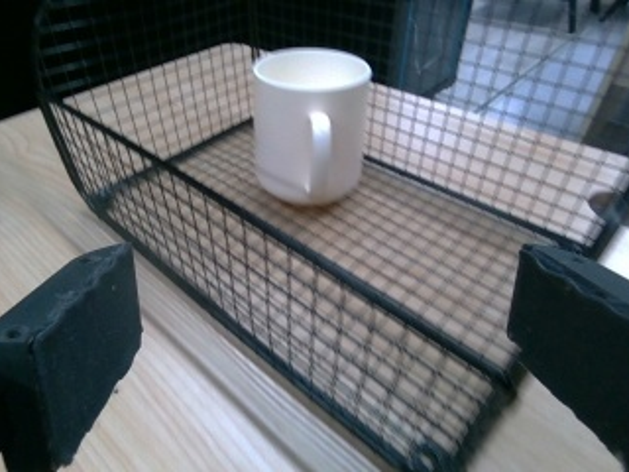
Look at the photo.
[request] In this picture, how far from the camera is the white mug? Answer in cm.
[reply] 26.3 centimetres.
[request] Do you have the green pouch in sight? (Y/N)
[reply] N.
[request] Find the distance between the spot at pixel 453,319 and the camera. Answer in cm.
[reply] 25.8 centimetres.
